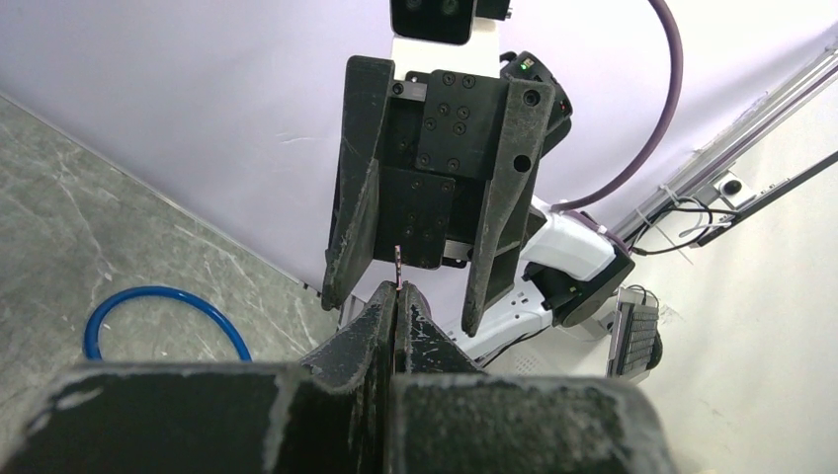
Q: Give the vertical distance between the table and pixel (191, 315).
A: 0 millimeters
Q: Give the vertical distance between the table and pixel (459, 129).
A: 437 millimeters
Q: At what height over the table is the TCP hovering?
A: 392 millimeters
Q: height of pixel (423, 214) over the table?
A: 394 millimeters
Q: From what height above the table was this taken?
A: 459 millimeters
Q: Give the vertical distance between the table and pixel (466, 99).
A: 449 millimeters
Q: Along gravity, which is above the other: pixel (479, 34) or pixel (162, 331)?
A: pixel (479, 34)
